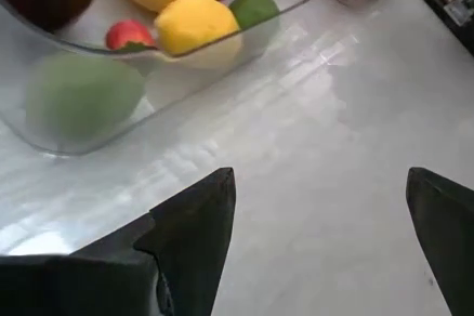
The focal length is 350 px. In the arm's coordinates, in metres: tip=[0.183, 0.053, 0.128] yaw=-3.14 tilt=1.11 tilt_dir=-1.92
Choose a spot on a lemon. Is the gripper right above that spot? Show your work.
Lemon: at (196, 26)
Going straight down, the gripper lands at: (170, 279)
Gap right in the image ≈ -0.031 m, after correcting for the viewing angle (in raw pixels, the point is right of the landing spot)
Gap up in the image ≈ 0.154 m
Image right, in the arm's axes = (cos(yaw), sin(yaw)) = (cos(-3.14), sin(-3.14)) = (-1.000, -0.002)
Image up, in the arm's axes = (-sin(yaw), cos(yaw)) = (0.002, -1.000)
Move = gap right × image right + gap up × image up = -0.031 × (-1.000, -0.002) + 0.154 × (0.002, -1.000) = (0.031, -0.154) m
Target = tip + move = (0.183, 0.053) + (0.031, -0.154) = (0.214, -0.101) m
Distance to move = √(0.031² + (-0.154)²) = 0.157 m
Lined up (within 0.02 m)? 0.157 ≥ 0.02, so no
